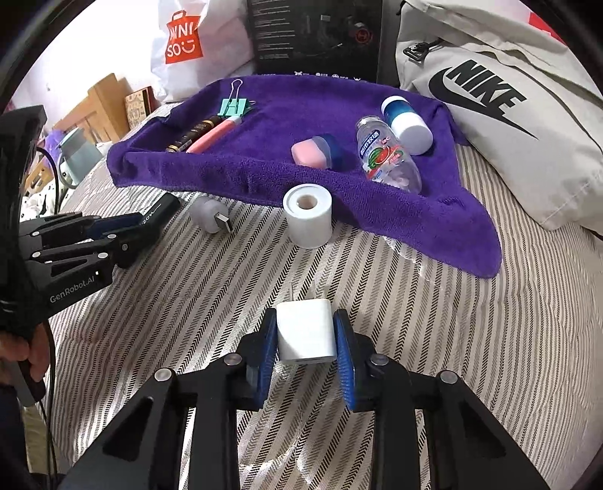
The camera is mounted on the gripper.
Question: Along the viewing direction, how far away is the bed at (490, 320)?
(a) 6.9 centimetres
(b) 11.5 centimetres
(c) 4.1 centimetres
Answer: (b)

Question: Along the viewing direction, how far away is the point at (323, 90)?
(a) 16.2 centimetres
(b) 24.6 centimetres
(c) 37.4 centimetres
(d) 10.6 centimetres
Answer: (b)

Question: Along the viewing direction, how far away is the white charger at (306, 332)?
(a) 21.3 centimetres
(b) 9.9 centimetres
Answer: (b)

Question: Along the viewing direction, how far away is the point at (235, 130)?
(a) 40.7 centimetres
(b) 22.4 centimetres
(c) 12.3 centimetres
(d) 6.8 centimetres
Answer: (b)

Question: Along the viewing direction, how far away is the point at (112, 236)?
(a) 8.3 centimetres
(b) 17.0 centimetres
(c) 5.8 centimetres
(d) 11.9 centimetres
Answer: (d)

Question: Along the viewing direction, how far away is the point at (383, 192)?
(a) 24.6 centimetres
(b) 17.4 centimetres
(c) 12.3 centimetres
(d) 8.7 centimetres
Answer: (c)

